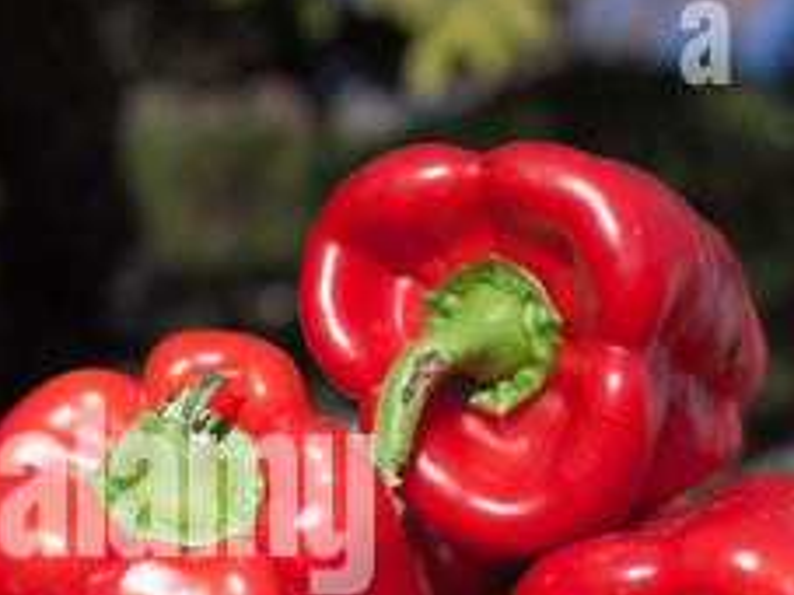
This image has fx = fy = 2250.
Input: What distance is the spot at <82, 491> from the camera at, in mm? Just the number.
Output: 515
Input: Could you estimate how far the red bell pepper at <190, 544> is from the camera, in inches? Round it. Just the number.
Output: 20
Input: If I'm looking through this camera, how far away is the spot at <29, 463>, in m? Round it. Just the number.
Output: 0.52
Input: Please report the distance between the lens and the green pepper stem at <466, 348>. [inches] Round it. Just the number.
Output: 20
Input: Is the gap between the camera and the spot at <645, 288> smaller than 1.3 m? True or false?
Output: true
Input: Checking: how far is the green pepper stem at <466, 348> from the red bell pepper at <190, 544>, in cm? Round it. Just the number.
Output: 8
